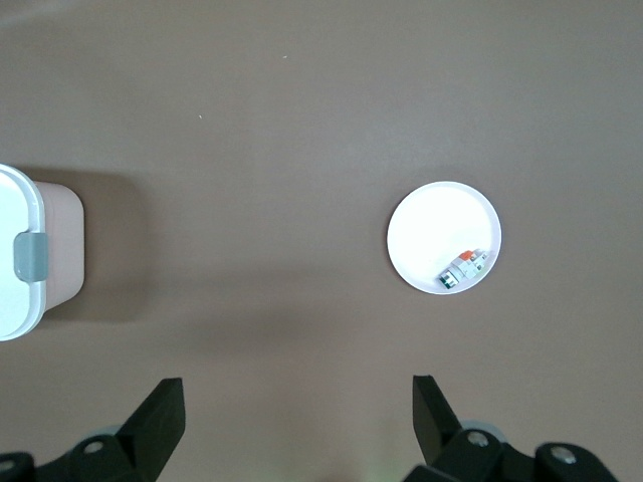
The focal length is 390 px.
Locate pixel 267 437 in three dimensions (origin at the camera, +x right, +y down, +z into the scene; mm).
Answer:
(-100, 349, 692)

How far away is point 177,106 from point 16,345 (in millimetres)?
508

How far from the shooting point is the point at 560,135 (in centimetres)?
62.8

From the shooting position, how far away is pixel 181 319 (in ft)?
2.200

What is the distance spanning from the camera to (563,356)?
66.8 cm

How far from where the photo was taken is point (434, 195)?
0.636 metres

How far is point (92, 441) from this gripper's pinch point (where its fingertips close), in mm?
79

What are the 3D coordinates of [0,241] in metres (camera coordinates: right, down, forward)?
(-0.420, -0.001, 0.500)

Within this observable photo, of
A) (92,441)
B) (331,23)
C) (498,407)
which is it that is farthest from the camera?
(498,407)

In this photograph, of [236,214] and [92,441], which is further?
[236,214]

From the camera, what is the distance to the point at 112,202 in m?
0.650

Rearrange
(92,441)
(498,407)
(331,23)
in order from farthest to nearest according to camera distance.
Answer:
(498,407) > (331,23) > (92,441)

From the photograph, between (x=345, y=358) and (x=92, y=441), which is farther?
(x=345, y=358)

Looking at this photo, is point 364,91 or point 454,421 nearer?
point 454,421

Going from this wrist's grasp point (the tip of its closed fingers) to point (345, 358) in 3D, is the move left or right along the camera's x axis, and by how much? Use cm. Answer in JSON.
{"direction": "right", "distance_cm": 4.8}

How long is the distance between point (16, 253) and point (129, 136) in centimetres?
24.8

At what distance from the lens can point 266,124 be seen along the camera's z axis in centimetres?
63.3

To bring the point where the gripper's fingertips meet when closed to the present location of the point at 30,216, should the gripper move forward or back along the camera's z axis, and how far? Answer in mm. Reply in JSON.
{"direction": "forward", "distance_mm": 335}

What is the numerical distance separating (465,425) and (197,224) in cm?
58.4

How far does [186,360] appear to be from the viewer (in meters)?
0.678

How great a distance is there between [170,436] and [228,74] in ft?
1.982

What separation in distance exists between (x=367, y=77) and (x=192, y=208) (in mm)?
358

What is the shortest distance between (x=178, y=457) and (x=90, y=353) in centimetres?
24.4

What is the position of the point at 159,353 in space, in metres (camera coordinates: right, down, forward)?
(-0.289, 0.196, 0.678)

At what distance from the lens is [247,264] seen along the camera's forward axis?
0.658 m

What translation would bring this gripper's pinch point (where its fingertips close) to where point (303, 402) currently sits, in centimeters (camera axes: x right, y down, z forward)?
(-2.4, 22.2, 52.0)

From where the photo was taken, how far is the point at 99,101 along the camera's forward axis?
2.077ft
